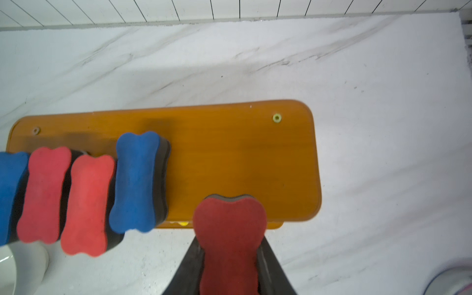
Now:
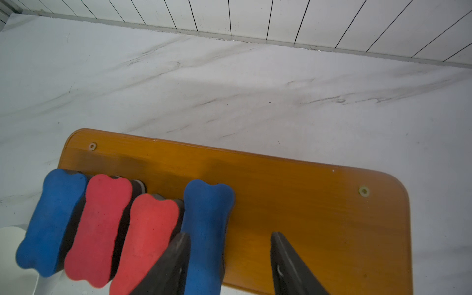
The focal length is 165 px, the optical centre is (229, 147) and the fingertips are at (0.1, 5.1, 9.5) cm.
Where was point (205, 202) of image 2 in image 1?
[135, 149]
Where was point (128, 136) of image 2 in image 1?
[67, 115]
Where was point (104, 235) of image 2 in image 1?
[50, 198]
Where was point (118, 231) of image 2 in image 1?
[62, 192]
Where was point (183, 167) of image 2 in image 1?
[121, 131]
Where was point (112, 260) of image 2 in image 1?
[59, 218]
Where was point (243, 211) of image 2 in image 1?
[178, 156]
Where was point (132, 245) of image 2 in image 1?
[76, 200]
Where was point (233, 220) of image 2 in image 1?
[170, 166]
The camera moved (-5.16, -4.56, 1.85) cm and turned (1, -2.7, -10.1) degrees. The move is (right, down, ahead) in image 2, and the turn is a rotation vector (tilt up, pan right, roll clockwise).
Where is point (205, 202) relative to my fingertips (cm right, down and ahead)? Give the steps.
In image 1: (135, 149)
Lens distortion: small
With the camera's turn undone = (135, 149) rotated by (-1, 2.7, 10.1) degrees = (146, 136)
Shift in y = 136 - 202 = -66 px
Pixels from centre = 136 - 147 = -11 px
Depth = (focal length * move down - pixels from centre * move ahead) / shift = (165 * (-4.56) - (-11) * 1.85) / (-66) = (-752.4 - (-20.35)) / (-66) = -732.05 / (-66) = 11.1 cm
Right of the camera ~ -1.7 cm
Down from the camera ~ 3.4 cm
Offset = (right, down, depth) - fingertips = (-1.7, 3.4, 11.1) - (0.1, 5.1, 9.5) = (-1.8, -1.7, 1.6) cm
If I closed now, would that point be between the fingertips? no
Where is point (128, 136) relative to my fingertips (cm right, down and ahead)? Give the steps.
In image 1: (67, 115)
Lens distortion: small
With the camera's turn undone = (67, 115) rotated by (-1, 2.7, 10.1) degrees = (90, 93)
Shift in y = 93 - 136 = -43 px
Pixels from centre = 93 - 147 = -54 px
Depth = (focal length * move down - pixels from centre * move ahead) / shift = (165 * (-4.56) - (-54) * 1.85) / (-43) = (-752.4 - (-99.9)) / (-43) = -652.5 / (-43) = 15.2 cm
Right of the camera = (x - centre x) * depth / focal length = (128 - 229) * 15.2 / 165 = -9.3 cm
Down from the camera = (y - centre y) * depth / focal length = (136 - 147) * 15.2 / 165 = -1.0 cm
Offset = (right, down, depth) - fingertips = (-9.3, -1.0, 15.2) - (0.1, 5.1, 9.5) = (-9.4, -6.1, 5.7) cm
If I closed now, would that point be between the fingertips? no
